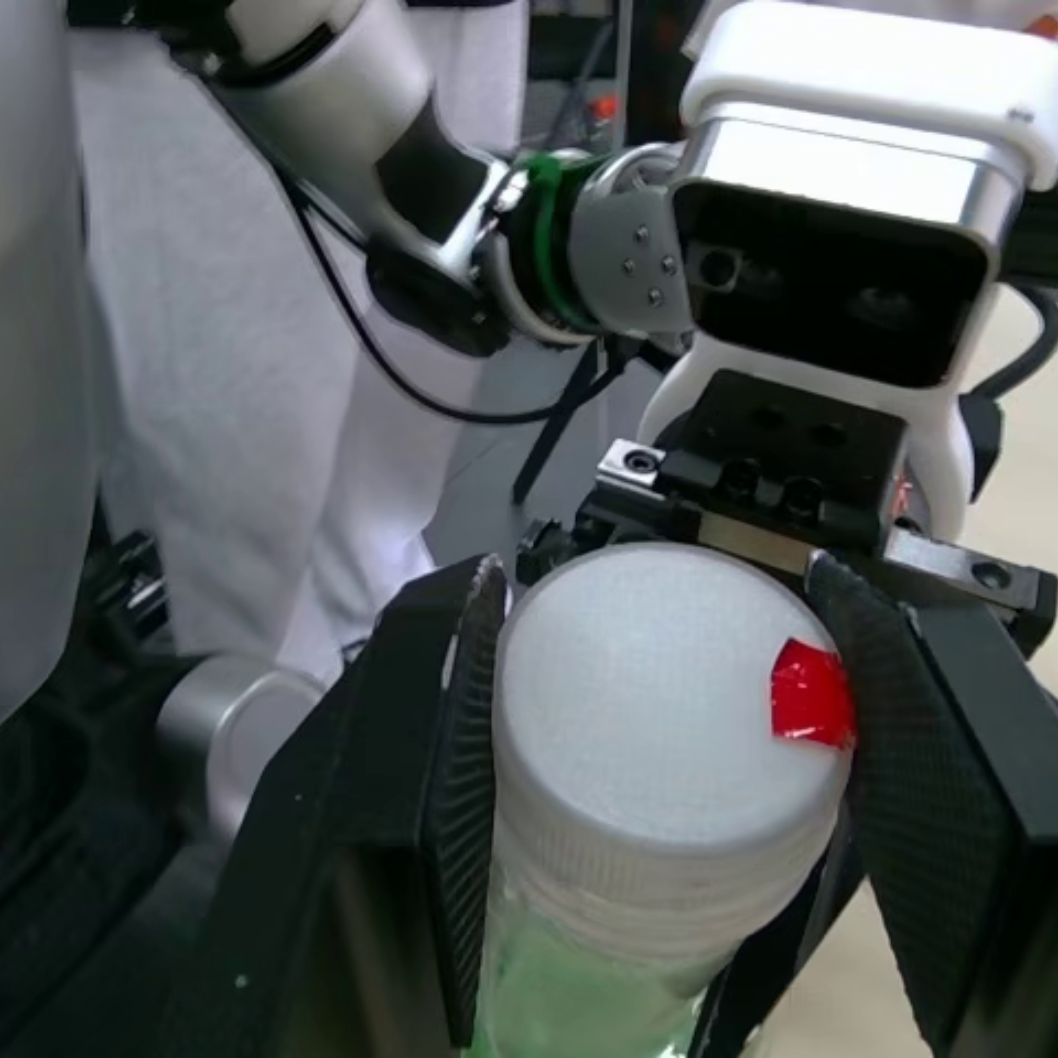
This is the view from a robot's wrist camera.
how wide the white cap at (662, 825) is in cm?
3.3 centimetres

Distance of the white cap at (662, 825) from the lens in cm?
7.8 centimetres

